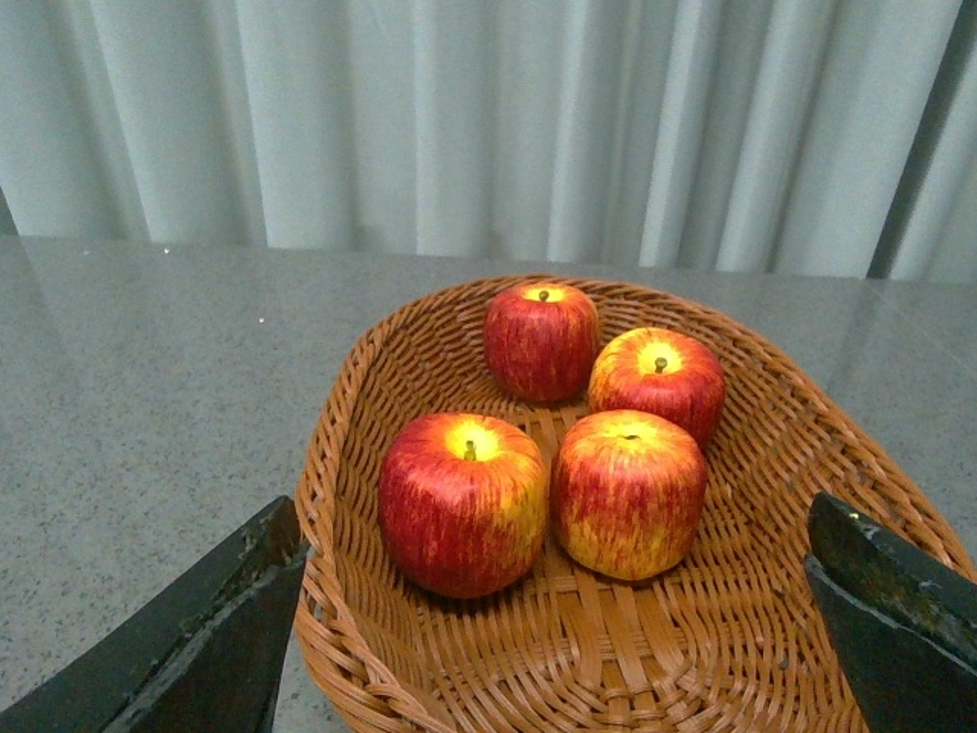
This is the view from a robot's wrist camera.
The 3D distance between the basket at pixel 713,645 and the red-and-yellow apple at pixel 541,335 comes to 176 mm.
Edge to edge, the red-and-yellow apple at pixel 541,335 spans 67 mm.
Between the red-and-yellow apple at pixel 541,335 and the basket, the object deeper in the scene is the red-and-yellow apple.
